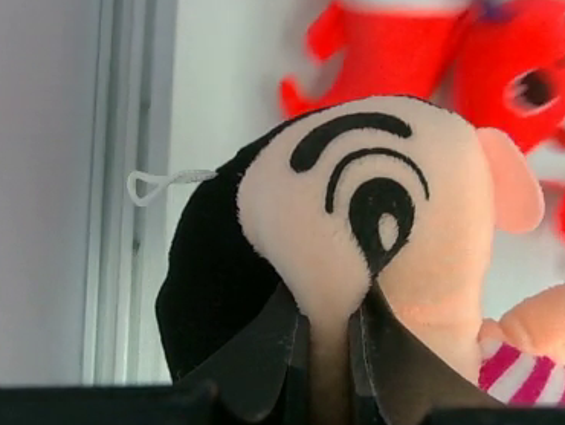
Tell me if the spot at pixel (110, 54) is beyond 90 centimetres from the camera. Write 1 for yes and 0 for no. 0
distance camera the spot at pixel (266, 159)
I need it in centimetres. 12.8
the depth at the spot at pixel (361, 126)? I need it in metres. 0.125
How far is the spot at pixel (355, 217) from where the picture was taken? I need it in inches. 4.5
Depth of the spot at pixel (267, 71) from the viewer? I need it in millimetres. 434
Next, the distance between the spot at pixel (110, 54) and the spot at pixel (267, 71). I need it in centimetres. 13.3
